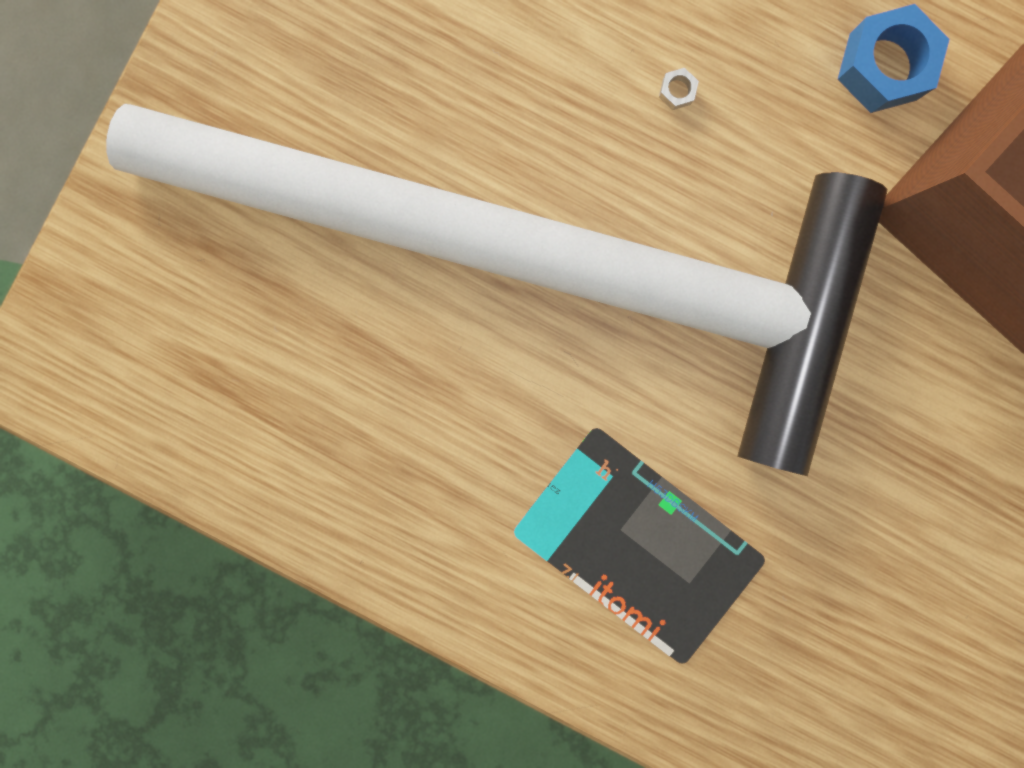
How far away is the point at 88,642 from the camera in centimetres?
108.9

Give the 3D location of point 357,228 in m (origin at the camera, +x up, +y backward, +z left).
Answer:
(0.057, -0.335, 0.057)

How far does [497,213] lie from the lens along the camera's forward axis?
332 mm

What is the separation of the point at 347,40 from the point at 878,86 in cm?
20.2

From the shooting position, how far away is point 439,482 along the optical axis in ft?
1.171

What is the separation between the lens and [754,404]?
341 millimetres

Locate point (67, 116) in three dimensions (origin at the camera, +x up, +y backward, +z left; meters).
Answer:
(0.229, -0.779, 0.381)

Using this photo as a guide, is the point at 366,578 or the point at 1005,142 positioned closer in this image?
the point at 1005,142

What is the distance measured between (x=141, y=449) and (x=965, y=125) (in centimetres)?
33.3

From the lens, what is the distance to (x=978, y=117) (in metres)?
0.322

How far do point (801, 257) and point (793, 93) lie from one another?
0.069 metres

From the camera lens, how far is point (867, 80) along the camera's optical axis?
1.108 feet

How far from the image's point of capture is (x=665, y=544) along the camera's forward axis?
0.357 m

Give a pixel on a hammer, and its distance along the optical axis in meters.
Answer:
[563,256], 0.330 meters

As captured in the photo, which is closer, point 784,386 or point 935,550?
point 784,386

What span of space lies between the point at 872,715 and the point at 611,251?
0.688ft

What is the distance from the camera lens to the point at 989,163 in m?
0.280

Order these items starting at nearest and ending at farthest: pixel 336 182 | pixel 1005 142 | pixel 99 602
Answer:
1. pixel 1005 142
2. pixel 336 182
3. pixel 99 602
